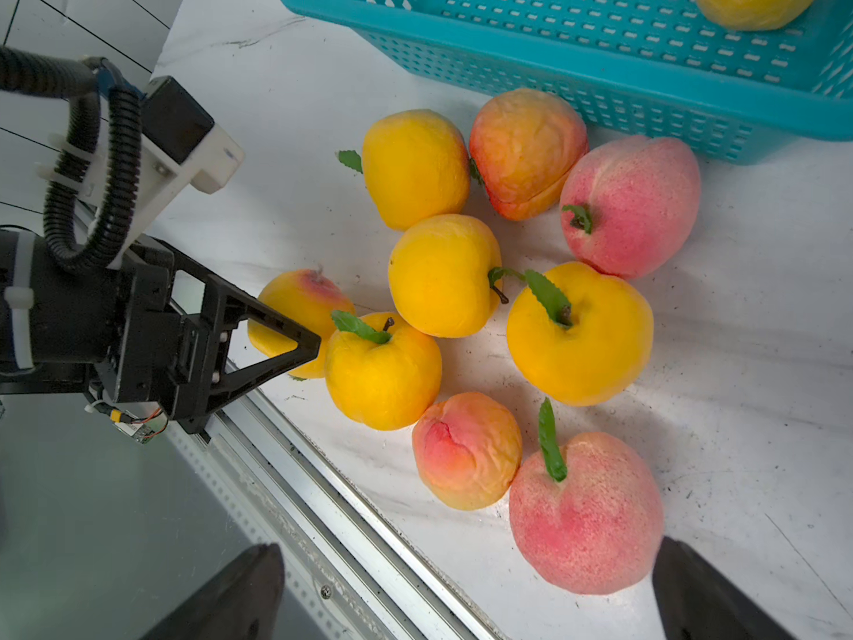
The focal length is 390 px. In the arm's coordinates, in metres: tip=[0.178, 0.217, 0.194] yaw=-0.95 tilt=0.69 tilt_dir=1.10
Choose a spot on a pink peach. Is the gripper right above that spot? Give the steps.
Pink peach: at (586, 514)
Where the gripper would land: (549, 478)
Gap right in the picture ≈ 0.020 m
Gap up in the picture ≈ -0.012 m
Picture right, in the arm's axes = (cos(yaw), sin(yaw)) = (cos(-0.95), sin(-0.95)) = (0.582, -0.813)
Picture up, in the arm's axes = (-sin(yaw), cos(yaw)) = (0.813, 0.582)
Move = gap right × picture right + gap up × picture up = 0.020 × (0.582, -0.813) + (-0.012) × (0.813, 0.582) = (0.002, -0.023) m
Goal = tip + move = (0.178, 0.217) + (0.002, -0.023) = (0.180, 0.194) m
Distance to move = √(0.002² + (-0.023)²) = 0.023 m
Lined up (within 0.02 m)? 0.023 ≥ 0.02, so no
